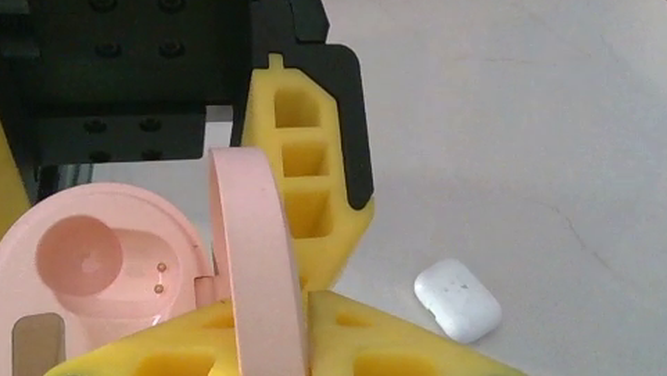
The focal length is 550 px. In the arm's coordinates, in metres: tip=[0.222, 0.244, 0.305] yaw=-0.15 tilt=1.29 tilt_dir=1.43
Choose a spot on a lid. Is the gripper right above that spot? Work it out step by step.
Lid: pixel (257, 276)
Going straight down, the gripper lands at: (285, 318)
Offset right in the picture ≈ -0.002 m
Offset up in the picture ≈ -0.009 m, after correcting for the viewing angle (in raw pixels, the point is above the landing spot)
Picture right, in the arm's axes = (cos(yaw), sin(yaw)) = (cos(-0.15), sin(-0.15)) = (0.989, -0.149)
Picture up, in the arm's axes = (-sin(yaw), cos(yaw)) = (0.149, 0.989)
Move = offset right · picture right + offset up · picture up = -0.002 · (0.989, -0.149) + (-0.009) · (0.149, 0.989) = (-0.003, -0.009) m
Goal = tip + move = (0.222, 0.244) + (-0.003, -0.009) = (0.219, 0.235) m
Distance to move = √((-0.003)² + (-0.009)²) = 0.009 m
Lined up (within 0.02 m)? 0.009 < 0.02, so yes
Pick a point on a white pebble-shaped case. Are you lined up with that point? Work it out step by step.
White pebble-shaped case: pixel (458, 300)
Going straight down, the gripper lands at: (285, 318)
Offset right in the picture ≈ 0.115 m
Offset up in the picture ≈ 0.152 m
Picture right, in the arm's axes = (cos(yaw), sin(yaw)) = (cos(-0.15), sin(-0.15)) = (0.989, -0.149)
Picture up, in the arm's axes = (-sin(yaw), cos(yaw)) = (0.149, 0.989)
Move = offset right · picture right + offset up · picture up = 0.115 · (0.989, -0.149) + 0.152 · (0.149, 0.989) = (0.136, 0.133) m
Goal = tip + move = (0.222, 0.244) + (0.136, 0.133) = (0.358, 0.377) m
Distance to move = √(0.136² + 0.133²) = 0.190 m
Lined up (within 0.02 m)? 0.190 ≥ 0.02, so no
